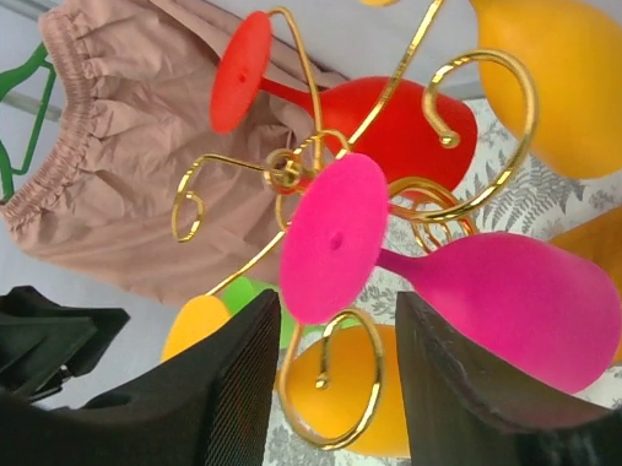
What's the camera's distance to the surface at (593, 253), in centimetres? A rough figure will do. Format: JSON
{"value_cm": 44}
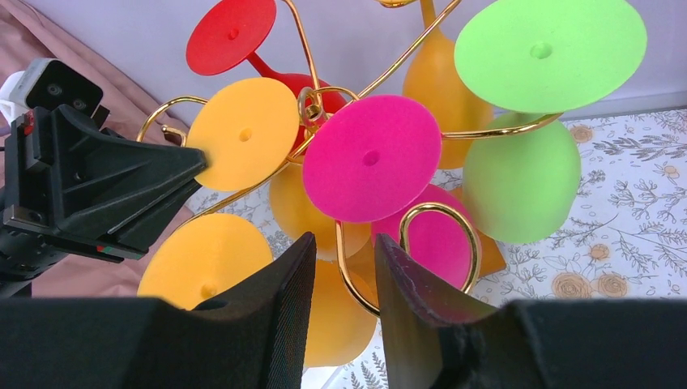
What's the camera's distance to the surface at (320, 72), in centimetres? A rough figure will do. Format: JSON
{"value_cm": 50}
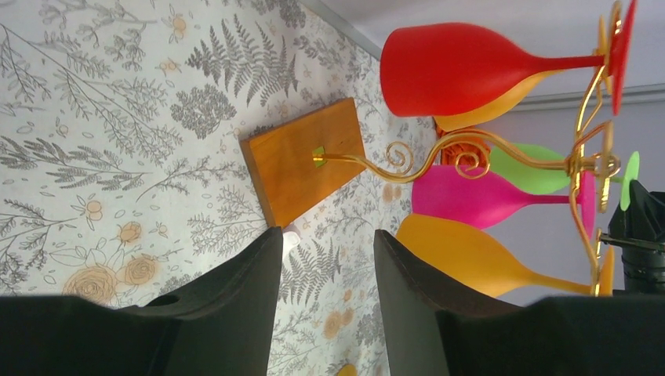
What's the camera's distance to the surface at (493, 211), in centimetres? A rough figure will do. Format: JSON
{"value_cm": 35}
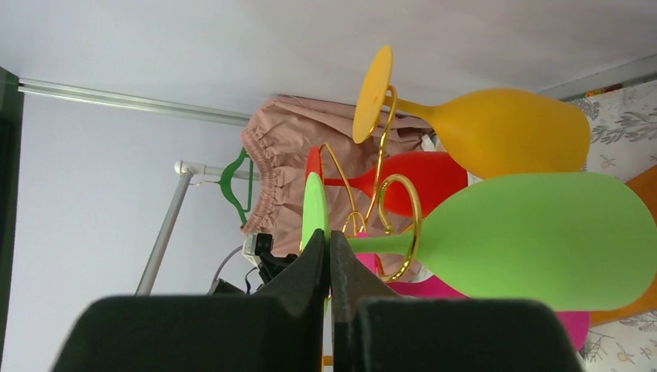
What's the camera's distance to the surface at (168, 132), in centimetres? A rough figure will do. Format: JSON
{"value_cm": 86}
